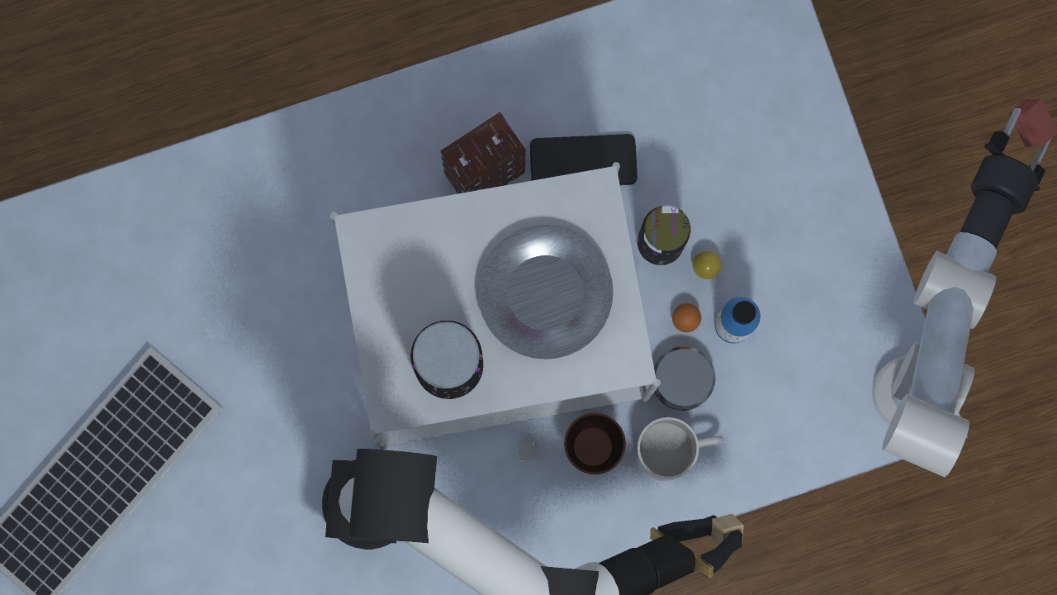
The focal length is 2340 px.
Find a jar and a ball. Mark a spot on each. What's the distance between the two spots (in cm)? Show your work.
Jar: pixel (663, 235), depth ≈ 305.9 cm
Ball: pixel (707, 264), depth ≈ 315.9 cm
Difference across the image ≈ 7.5 cm
Depth difference = 315.9 − 305.9 = 10.0 cm
Distance = √(difference across the image² + depth difference²) = √(7.5² + 10.0²) = 12.5 cm
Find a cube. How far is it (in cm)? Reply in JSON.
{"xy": [725, 527], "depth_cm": 292.5}
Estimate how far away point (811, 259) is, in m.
3.201
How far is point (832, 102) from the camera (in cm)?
322.7
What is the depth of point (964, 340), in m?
2.949
